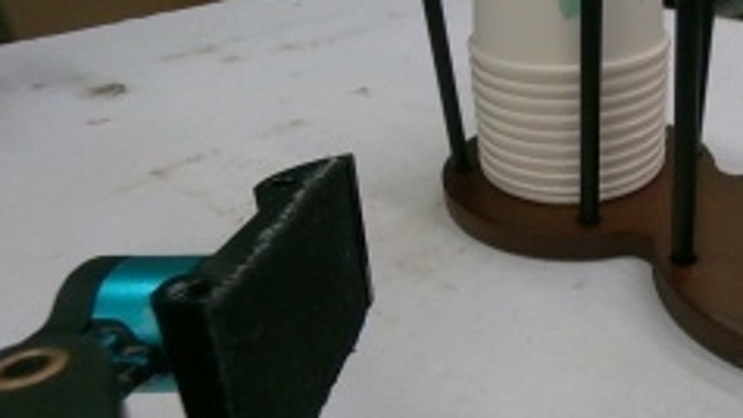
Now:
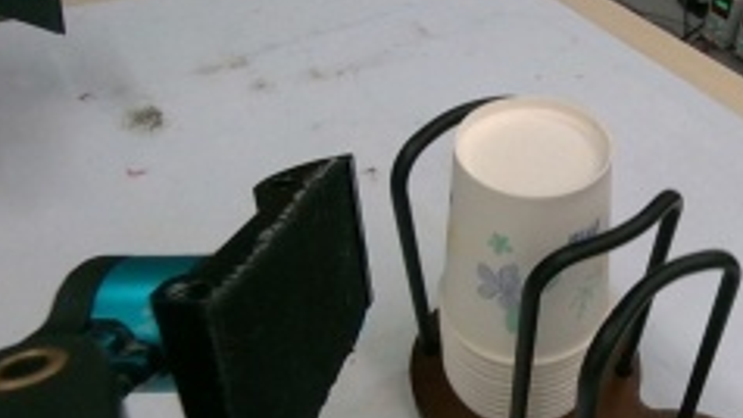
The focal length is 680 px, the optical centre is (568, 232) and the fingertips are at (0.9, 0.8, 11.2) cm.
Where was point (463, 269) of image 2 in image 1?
out of view
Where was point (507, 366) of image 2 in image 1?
[569, 79]
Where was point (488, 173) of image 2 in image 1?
out of view
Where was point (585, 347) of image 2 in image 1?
[663, 45]
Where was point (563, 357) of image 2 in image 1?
[639, 60]
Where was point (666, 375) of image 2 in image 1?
[739, 157]
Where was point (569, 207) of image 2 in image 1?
out of view
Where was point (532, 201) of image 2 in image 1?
out of view
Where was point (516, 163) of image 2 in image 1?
out of view
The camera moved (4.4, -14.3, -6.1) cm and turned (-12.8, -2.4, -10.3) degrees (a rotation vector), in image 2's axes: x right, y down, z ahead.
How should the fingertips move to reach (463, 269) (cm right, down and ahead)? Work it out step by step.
Match in image 1: out of view, so can't triangulate
Estimated depth ~ 24.1 cm
Right of the camera = (x - centre x) * depth / focal length = (463 - 568) * 24.1 / 680 = -3.7 cm
Down from the camera = (y - centre y) * depth / focal length = (269 - 232) * 24.1 / 680 = 1.3 cm
From the fingertips = (right, down, depth) - fingertips = (-3.7, 1.3, 24.1) - (0.9, 0.8, 11.2) = (-4.6, 0.5, 12.9) cm
Between the fingers? no
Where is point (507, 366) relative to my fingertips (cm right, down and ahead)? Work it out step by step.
Match in image 1: (569, 79)
Lens distortion: small
With the camera's turn undone = (569, 79) rotated by (12.8, 2.4, 10.3) degrees = (643, -86)
Parallax in y = -86 - 366 = -452 px
Pixels from centre = -86 - 232 = -318 px
Depth = (focal length * move down - pixels from centre * move ahead) / parallax = (680 * (-14.3) - (-318) * (-6.1)) / (-452) = (-9724 - 1939.8) / (-452) = -11663.8 / (-452) = 25.8 cm
Right of the camera = (x - centre x) * depth / focal length = (507 - 568) * 25.8 / 680 = -2.3 cm
Down from the camera = (y - centre y) * depth / focal length = (366 - 232) * 25.8 / 680 = 5.1 cm
From the fingertips = (right, down, depth) - fingertips = (-2.3, 5.1, 25.8) - (0.9, 0.8, 11.2) = (-3.2, 4.3, 14.6) cm
Between the fingers? no
